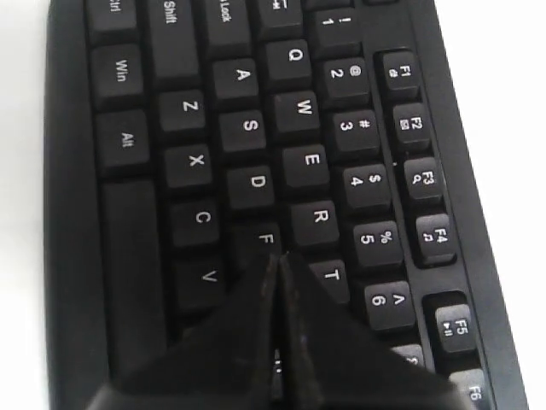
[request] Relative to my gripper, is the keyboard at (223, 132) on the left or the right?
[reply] Looks like left.
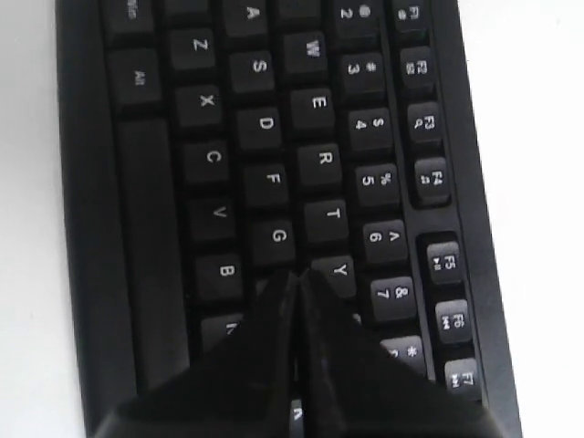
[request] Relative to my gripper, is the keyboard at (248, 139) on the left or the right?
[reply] Looks like left.
